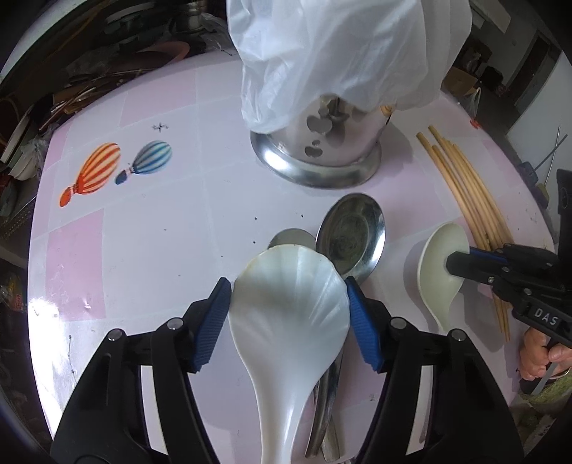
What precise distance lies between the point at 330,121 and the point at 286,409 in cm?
17.3

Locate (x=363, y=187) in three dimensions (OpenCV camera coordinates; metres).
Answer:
(0.062, -0.032, 0.170)

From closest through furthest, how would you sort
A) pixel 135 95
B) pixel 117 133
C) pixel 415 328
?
pixel 415 328 < pixel 117 133 < pixel 135 95

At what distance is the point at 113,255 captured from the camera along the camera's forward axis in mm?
131

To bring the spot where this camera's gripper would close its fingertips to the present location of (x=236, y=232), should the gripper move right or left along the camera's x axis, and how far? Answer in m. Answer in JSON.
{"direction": "left", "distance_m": 0.035}

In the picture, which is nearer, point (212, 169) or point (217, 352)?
point (217, 352)

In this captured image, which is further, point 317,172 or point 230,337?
point 317,172

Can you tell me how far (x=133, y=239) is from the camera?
138mm

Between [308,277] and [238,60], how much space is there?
0.290 m

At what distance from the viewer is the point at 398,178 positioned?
178 mm

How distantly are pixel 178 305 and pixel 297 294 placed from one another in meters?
0.078

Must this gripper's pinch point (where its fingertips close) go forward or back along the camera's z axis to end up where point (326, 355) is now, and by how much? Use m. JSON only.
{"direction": "back", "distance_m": 0.024}

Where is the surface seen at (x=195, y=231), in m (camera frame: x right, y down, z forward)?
(-0.065, 0.003, 0.145)

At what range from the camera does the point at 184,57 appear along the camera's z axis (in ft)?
0.985

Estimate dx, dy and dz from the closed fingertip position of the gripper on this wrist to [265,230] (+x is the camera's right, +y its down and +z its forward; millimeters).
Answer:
(-15, -33, 19)

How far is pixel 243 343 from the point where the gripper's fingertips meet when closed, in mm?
45

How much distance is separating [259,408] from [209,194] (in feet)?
0.495

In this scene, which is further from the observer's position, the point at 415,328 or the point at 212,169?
the point at 212,169

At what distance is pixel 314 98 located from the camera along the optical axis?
0.087 metres

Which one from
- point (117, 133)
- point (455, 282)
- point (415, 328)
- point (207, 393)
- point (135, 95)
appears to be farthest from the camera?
point (135, 95)

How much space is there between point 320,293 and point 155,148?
0.189 metres

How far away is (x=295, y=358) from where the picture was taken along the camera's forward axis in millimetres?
111

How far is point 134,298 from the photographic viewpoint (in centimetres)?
12.1

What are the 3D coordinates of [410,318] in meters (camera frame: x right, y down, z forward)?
(0.089, 0.066, 0.131)

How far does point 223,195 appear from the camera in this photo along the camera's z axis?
158 mm

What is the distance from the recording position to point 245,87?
130 millimetres

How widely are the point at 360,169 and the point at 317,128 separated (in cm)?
5.9
